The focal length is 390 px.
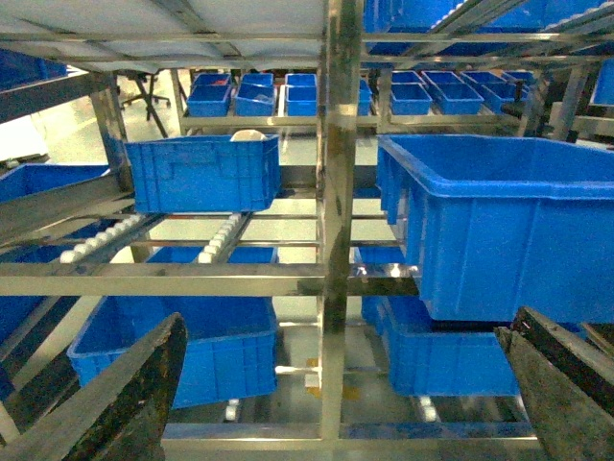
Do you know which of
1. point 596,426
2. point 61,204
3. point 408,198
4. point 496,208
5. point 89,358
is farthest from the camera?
point 61,204

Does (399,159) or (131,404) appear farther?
(399,159)

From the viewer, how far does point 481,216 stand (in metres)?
0.406

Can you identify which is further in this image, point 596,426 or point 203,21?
point 203,21

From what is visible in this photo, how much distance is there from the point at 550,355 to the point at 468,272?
372 millimetres

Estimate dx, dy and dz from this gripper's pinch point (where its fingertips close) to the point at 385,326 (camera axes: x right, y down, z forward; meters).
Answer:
(0.159, 0.186, 0.840)

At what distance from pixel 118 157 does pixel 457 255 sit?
1.083 meters

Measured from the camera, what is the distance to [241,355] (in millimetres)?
834

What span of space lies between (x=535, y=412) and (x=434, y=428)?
2.676 feet

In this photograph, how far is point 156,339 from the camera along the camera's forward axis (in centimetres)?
8.5

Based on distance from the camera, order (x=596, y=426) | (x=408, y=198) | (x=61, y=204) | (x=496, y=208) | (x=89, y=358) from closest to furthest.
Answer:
1. (x=596, y=426)
2. (x=496, y=208)
3. (x=408, y=198)
4. (x=89, y=358)
5. (x=61, y=204)

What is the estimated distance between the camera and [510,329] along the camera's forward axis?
103 millimetres

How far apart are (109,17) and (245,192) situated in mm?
404

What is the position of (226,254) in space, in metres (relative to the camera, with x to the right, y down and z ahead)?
(-0.168, 0.027, 0.737)

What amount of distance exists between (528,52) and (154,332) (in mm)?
1034

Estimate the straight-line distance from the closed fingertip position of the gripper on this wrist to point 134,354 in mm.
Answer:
50

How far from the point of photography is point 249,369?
2.799 ft

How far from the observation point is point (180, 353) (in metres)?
0.098

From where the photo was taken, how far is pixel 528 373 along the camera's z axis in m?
0.094

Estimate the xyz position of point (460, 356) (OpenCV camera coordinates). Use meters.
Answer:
(0.327, 0.263, 0.874)

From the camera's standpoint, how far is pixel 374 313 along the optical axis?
1095 mm

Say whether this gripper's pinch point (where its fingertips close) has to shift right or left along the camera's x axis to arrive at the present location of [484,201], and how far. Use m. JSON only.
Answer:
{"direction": "right", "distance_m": 0.165}

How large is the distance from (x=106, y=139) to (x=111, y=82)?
17.2 cm

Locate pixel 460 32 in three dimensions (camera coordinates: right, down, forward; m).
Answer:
(0.266, -0.381, 0.709)

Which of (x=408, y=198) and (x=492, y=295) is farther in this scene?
(x=408, y=198)

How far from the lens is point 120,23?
57.2cm

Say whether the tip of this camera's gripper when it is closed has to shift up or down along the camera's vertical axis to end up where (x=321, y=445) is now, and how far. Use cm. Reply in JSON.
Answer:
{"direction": "down", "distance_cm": 40.7}
